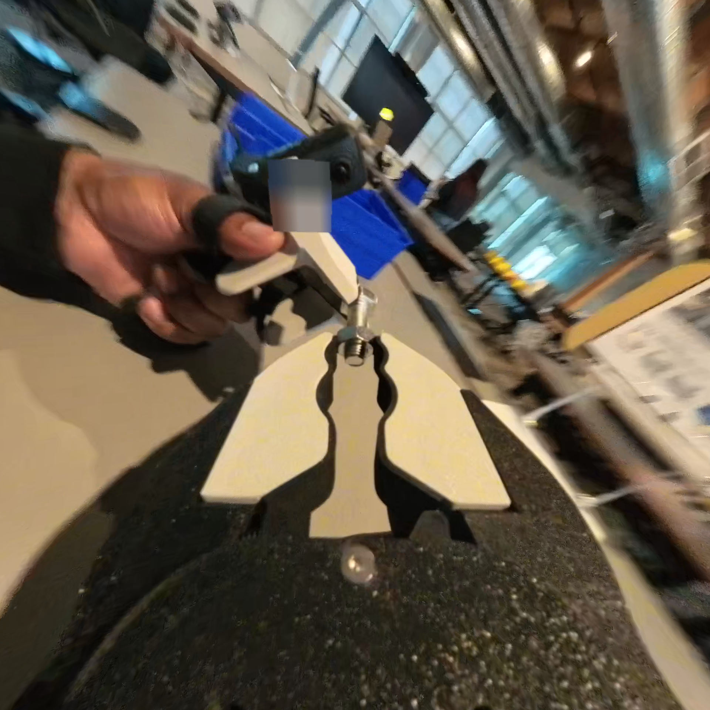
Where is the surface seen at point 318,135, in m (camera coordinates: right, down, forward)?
(-0.026, -0.159, 0.215)

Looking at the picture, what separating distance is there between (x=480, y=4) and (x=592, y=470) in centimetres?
572.3

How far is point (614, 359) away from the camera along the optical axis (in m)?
0.467

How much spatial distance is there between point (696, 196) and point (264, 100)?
5.717 m

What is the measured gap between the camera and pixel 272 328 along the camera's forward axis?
0.184 m

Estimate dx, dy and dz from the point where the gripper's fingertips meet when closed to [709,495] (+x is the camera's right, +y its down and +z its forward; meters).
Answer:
(0.428, 0.180, 0.216)

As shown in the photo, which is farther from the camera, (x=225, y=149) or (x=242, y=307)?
(x=225, y=149)

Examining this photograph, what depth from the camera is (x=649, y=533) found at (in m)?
1.215

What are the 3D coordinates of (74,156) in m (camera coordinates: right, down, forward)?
(-0.149, -0.105, 0.158)

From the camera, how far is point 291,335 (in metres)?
0.177

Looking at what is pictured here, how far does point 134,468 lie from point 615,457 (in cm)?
173.5

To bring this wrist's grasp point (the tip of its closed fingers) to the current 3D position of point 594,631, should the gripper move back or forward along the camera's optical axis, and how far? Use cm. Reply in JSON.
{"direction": "back", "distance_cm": 9.8}

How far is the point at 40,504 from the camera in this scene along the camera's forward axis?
13.0 cm

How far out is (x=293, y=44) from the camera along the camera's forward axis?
471.0cm

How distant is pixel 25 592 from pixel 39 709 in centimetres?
12.2

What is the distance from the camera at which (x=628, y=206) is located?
191.45 inches

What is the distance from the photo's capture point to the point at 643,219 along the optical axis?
4730mm

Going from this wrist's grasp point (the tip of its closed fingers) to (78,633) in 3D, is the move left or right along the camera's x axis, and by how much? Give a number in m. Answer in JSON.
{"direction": "left", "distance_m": 0.040}

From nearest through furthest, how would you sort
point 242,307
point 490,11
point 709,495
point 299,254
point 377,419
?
point 299,254 < point 242,307 < point 377,419 < point 709,495 < point 490,11

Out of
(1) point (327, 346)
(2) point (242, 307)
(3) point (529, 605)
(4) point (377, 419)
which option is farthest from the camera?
(4) point (377, 419)

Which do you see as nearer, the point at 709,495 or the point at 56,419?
the point at 56,419

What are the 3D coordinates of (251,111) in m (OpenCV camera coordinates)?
(-0.168, -0.396, 0.484)

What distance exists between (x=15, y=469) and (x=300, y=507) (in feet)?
0.492

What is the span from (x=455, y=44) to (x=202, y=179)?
6.737 metres

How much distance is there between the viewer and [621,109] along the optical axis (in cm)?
378.8

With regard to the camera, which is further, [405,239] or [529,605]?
[405,239]

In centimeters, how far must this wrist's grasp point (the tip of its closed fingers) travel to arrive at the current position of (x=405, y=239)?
42.7
